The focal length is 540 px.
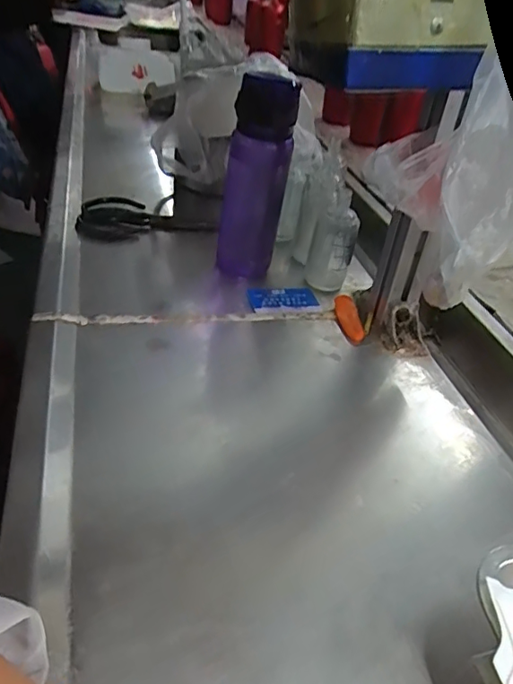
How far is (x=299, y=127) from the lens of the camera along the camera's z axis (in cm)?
77.8

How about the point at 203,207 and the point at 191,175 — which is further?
the point at 203,207

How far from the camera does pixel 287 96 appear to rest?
23.25 inches

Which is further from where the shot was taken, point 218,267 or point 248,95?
point 218,267

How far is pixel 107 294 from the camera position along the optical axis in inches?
25.17

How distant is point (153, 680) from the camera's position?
305mm

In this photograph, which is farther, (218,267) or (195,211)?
(195,211)

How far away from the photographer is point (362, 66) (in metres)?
0.411

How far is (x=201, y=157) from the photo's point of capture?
31.01 inches

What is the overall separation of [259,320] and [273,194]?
0.490 feet

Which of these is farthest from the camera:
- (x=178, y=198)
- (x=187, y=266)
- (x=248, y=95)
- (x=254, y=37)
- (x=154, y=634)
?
(x=254, y=37)

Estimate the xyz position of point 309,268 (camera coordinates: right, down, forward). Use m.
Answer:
(0.070, -0.096, 0.712)

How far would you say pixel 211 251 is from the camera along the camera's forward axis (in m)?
0.744

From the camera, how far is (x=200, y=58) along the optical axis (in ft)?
4.724

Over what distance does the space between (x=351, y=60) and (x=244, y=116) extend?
212 mm

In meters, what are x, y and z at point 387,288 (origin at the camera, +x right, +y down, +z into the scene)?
(0.147, -0.060, 0.608)

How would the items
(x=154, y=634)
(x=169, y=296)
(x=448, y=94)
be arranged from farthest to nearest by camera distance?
(x=169, y=296) > (x=448, y=94) > (x=154, y=634)

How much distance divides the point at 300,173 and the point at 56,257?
34.7 centimetres

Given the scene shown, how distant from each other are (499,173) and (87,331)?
402 millimetres

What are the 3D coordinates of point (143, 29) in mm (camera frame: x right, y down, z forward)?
(-482, -1327, 2306)

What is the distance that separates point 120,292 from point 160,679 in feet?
1.425

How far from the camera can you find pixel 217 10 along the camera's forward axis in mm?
2411

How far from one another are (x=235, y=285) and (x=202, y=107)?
27.9 centimetres
